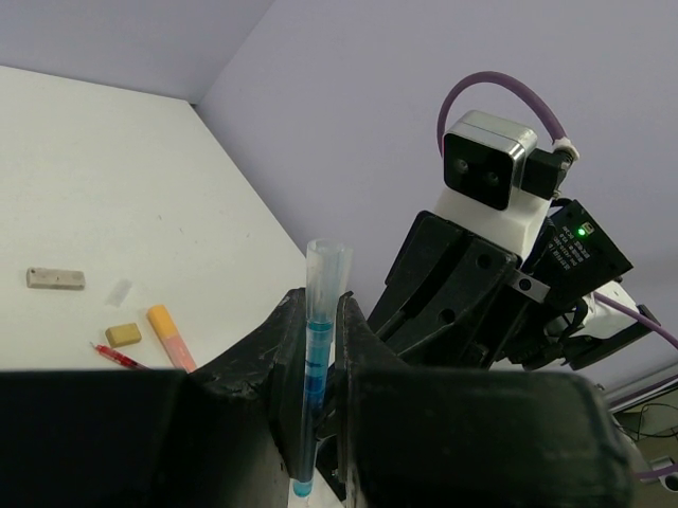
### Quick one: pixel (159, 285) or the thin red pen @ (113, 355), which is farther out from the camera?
Pixel (159, 285)

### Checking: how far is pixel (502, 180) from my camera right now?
Around 8.2 inches

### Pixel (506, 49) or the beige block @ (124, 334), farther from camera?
Pixel (506, 49)

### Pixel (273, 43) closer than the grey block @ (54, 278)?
No

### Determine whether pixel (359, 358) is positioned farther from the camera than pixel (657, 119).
No

